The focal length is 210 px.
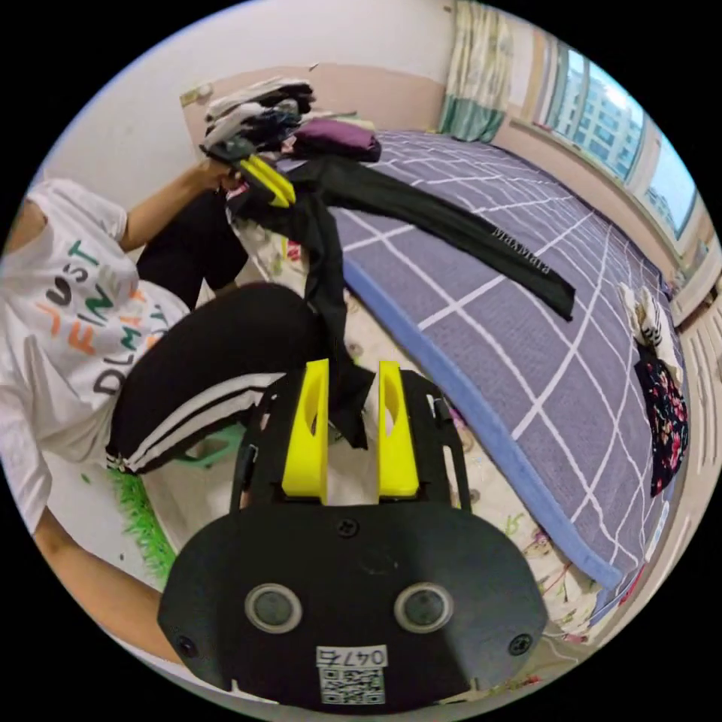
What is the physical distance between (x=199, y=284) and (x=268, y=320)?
18.89 inches

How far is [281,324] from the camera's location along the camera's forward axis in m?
0.18

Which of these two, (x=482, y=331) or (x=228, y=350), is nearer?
(x=228, y=350)

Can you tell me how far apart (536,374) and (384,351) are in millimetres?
219

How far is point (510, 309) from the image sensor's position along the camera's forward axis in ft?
0.91

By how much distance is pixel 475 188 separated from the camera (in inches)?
18.43

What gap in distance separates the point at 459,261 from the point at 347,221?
217 mm

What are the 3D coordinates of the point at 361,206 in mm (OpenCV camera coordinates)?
(-1, -320, 359)

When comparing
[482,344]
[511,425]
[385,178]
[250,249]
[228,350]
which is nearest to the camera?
[228,350]

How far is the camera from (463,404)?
0.722ft

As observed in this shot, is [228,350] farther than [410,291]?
No

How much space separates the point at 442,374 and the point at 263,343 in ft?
0.63

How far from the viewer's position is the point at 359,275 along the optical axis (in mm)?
287

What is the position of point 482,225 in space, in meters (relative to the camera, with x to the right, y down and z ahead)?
(0.266, -0.307, 0.362)

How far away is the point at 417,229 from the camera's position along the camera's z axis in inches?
13.51

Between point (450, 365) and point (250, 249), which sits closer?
point (450, 365)

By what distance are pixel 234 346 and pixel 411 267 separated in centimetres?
26.6

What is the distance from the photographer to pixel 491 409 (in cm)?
21.7

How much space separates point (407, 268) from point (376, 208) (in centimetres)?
17.9

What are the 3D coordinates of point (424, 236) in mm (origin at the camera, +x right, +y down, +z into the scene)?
(114, -234, 336)

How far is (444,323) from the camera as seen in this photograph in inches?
10.24

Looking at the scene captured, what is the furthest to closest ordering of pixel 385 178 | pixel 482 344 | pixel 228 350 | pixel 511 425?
pixel 385 178 → pixel 482 344 → pixel 511 425 → pixel 228 350

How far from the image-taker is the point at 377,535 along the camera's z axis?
0.139 ft
